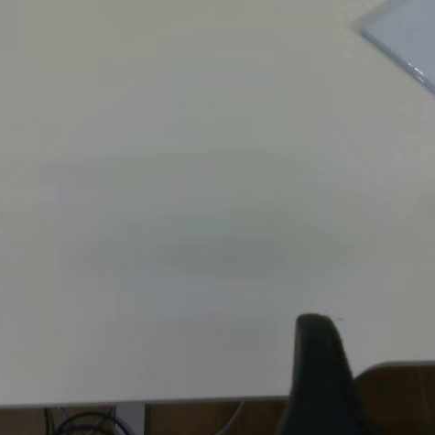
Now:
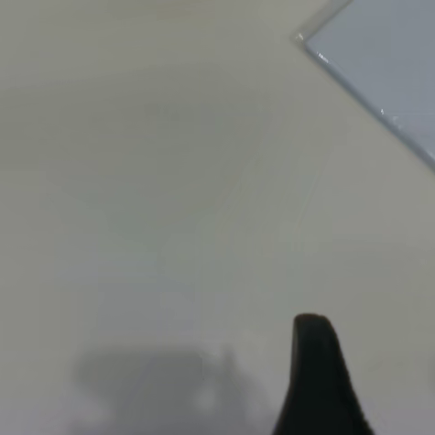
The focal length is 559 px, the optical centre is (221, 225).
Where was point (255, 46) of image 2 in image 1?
[320, 30]
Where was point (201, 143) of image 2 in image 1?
[269, 99]
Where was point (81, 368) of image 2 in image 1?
[150, 264]
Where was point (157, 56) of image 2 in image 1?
[236, 35]
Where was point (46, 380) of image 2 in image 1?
[119, 271]
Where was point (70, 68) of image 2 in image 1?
[164, 41]
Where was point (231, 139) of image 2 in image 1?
[295, 97]
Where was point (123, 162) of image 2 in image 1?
[200, 109]
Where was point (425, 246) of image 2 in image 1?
out of view
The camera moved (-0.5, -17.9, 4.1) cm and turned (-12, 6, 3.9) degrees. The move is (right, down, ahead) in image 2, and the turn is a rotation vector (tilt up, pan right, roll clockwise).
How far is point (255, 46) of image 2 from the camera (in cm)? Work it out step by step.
In image 1: (320, 30)
Lens distortion: small
Without the rotation = (320, 30) rotated by (12, -6, -3.9) degrees = (249, -116)
Parallax in y = -116 - 46 = -162 px
Pixels from centre = -116 - 225 = -341 px
Depth = (focal length * move down - pixels from centre * move ahead) / parallax = (559 * (-17.9) - (-341) * 4.1) / (-162) = (-10006.1 - (-1398.1)) / (-162) = -8608 / (-162) = 53.1 cm
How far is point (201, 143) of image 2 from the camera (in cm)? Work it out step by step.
In image 1: (269, 99)
Lens distortion: small
Without the rotation = (269, 99) rotated by (12, -6, -3.9) degrees = (198, -33)
Parallax in y = -33 - 143 = -176 px
Pixels from centre = -33 - 225 = -258 px
Depth = (focal length * move down - pixels from centre * move ahead) / parallax = (559 * (-17.9) - (-258) * 4.1) / (-176) = (-10006.1 - (-1057.8)) / (-176) = -8948.3 / (-176) = 50.8 cm
